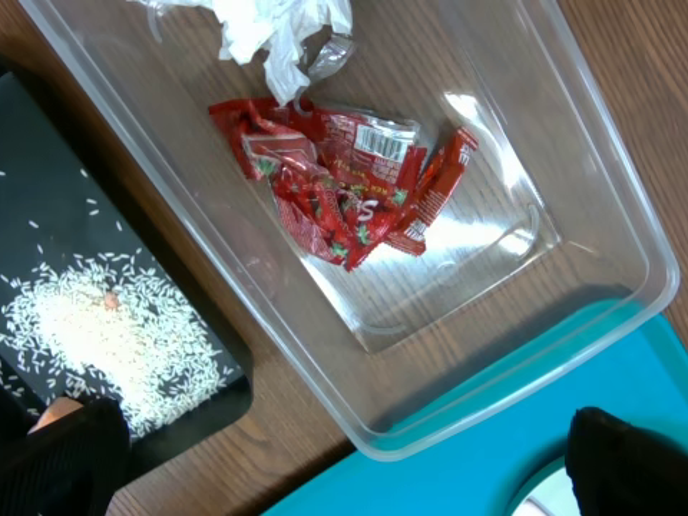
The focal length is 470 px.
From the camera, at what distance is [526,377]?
0.246 m

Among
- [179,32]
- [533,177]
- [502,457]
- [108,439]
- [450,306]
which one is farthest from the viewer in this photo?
[502,457]

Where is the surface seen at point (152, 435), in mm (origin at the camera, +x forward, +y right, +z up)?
(346, -143, -132)

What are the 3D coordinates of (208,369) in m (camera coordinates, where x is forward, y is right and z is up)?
(0.336, -0.098, -0.080)

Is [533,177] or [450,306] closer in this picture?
[533,177]

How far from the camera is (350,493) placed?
363 millimetres

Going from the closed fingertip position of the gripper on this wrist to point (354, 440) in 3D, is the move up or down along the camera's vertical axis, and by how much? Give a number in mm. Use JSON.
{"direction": "down", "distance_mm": 61}

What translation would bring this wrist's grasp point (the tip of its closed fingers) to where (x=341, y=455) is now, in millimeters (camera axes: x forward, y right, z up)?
(265, -1, -119)

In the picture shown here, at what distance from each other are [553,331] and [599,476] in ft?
0.882

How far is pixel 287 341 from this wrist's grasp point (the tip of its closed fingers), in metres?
0.141

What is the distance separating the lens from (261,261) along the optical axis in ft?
1.052

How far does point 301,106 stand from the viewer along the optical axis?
0.935 feet

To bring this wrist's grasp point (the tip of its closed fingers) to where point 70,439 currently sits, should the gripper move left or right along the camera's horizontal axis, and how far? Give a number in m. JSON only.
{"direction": "left", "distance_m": 0.045}

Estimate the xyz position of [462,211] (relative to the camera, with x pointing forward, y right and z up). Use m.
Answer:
(0.313, 0.080, 0.031)

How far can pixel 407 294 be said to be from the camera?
12.89 inches

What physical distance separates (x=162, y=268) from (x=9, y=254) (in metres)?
0.110

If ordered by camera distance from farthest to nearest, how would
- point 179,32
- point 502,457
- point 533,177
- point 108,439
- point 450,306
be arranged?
point 502,457 → point 450,306 → point 533,177 → point 179,32 → point 108,439

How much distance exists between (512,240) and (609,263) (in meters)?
0.073

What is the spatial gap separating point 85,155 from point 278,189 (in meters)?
0.128

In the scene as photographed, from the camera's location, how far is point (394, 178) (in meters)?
0.289

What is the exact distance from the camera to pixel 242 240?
317mm

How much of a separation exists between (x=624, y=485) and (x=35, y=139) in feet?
1.136

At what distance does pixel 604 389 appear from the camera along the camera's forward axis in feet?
1.131

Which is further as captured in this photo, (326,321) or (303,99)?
(326,321)

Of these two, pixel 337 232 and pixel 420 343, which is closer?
pixel 337 232

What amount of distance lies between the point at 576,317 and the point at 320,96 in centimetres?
23.3

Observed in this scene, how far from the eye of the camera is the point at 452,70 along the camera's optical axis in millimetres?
291
